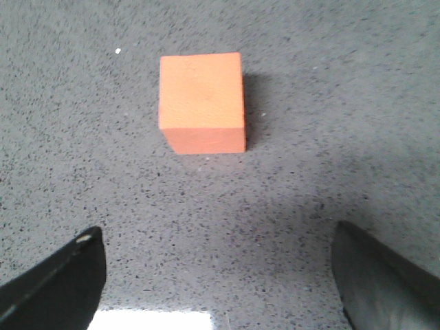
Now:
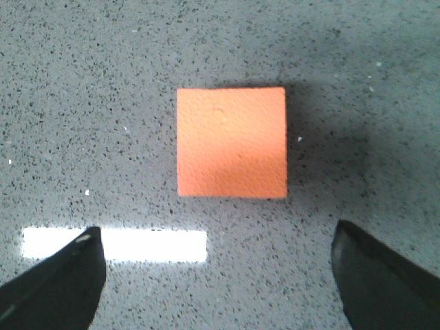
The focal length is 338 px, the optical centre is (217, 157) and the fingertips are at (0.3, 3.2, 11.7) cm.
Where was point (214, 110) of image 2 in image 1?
[188, 69]
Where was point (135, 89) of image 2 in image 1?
[133, 83]
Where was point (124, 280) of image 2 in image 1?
[115, 233]
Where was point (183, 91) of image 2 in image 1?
[164, 57]
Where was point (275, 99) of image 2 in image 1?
[232, 60]
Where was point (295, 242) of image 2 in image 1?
[264, 196]
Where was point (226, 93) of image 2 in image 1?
[197, 57]
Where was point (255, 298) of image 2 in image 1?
[230, 246]
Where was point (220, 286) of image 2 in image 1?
[199, 236]
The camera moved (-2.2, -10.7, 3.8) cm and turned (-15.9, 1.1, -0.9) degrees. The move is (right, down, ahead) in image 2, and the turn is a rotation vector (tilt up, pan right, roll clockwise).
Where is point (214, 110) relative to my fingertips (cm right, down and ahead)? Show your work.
In image 1: (188, 69)
Lens distortion: small
Corrected for the turn = (188, 69) rotated by (15.9, -1.1, 0.9) degrees = (180, -43)
Shift in y = -43 - 110 = -153 px
Pixels from centre = -43 - 157 = -200 px
Depth = (focal length · move down - pixels from centre · move ahead) / shift = (338 · (-10.7) - (-200) · 3.8) / (-153) = (-3616.6 - (-760)) / (-153) = -2856.6 / (-153) = 18.7 cm
Right of the camera = (x - centre x) · depth / focal length = (214 - 217) · 18.7 / 338 = -0.2 cm
Down from the camera = (y - centre y) · depth / focal length = (110 - 157) · 18.7 / 338 = -2.6 cm
Offset = (right, down, depth) - fingertips = (-0.2, -2.6, 18.7) - (0.3, 3.2, 11.7) = (-0.5, -5.8, 7.0) cm
Between the fingers? no
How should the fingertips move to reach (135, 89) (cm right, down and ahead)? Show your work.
In image 1: (133, 83)
Lens distortion: small
Corrected for the turn = (133, 83) rotated by (15.9, -1.1, 0.9) degrees = (118, -27)
Shift in y = -27 - 89 = -116 px
Pixels from centre = -27 - 157 = -184 px
Depth = (focal length · move down - pixels from centre · move ahead) / shift = (338 · (-10.7) - (-184) · 3.8) / (-116) = (-3616.6 - (-699.2)) / (-116) = -2917.4 / (-116) = 25.2 cm
Right of the camera = (x - centre x) · depth / focal length = (135 - 217) · 25.2 / 338 = -6.1 cm
Down from the camera = (y - centre y) · depth / focal length = (89 - 157) · 25.2 / 338 = -5.1 cm
Offset = (right, down, depth) - fingertips = (-6.1, -5.1, 25.2) - (0.3, 3.2, 11.7) = (-6.4, -8.3, 13.5) cm
Between the fingers? no
